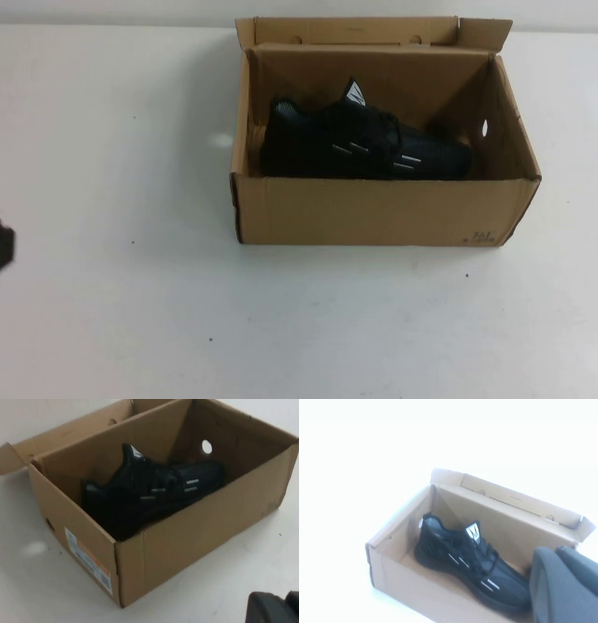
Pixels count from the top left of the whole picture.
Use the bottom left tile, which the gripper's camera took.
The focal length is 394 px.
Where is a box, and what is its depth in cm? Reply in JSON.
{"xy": [195, 540], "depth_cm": 50.7}
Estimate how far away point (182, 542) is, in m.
0.487
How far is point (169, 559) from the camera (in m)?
0.494
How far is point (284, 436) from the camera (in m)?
0.546
